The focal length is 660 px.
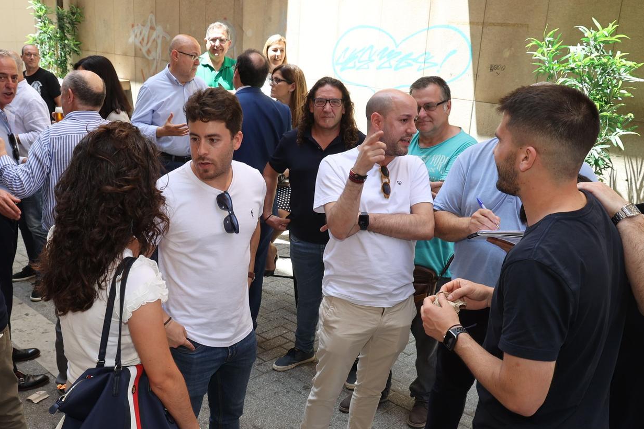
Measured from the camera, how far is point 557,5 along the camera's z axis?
245 inches

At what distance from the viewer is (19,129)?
4.83 m

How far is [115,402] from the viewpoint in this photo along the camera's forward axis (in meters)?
2.19

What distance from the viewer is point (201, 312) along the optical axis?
2863 millimetres

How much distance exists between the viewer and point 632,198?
591 cm

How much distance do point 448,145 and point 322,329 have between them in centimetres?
152

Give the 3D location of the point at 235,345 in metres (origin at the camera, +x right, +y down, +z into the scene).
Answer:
(-0.40, 0.60, 2.98)

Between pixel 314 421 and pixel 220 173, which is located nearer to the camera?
pixel 220 173

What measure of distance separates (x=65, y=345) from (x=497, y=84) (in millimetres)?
5432

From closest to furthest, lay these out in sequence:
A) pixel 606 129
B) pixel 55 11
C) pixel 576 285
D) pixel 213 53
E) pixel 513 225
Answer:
pixel 576 285
pixel 513 225
pixel 606 129
pixel 213 53
pixel 55 11

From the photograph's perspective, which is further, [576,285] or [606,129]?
[606,129]

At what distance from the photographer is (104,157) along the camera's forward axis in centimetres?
228

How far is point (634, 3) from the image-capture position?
5.75m

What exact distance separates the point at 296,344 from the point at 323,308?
4.92ft

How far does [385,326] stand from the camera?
3557mm

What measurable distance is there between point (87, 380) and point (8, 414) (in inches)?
45.9

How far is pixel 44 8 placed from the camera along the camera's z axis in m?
13.6

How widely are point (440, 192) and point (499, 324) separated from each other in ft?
5.42

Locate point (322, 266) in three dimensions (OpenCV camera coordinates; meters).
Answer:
(-0.01, 0.37, 4.68)

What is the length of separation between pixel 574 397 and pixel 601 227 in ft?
1.76

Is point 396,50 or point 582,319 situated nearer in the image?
point 582,319

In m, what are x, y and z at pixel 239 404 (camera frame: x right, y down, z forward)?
(-0.40, 0.94, 3.18)

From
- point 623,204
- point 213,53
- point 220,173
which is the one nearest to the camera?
point 623,204
